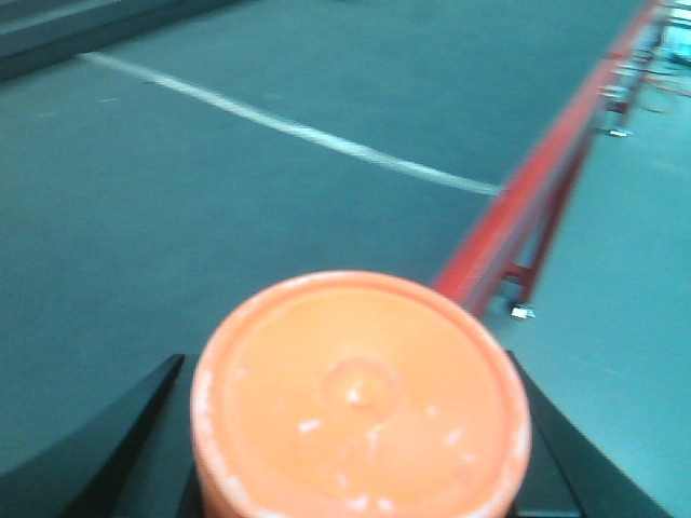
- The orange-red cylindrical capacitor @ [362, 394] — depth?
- approx. 9.1 cm
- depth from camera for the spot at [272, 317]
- approx. 9.9 cm
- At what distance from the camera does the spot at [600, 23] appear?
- approx. 125.9 cm
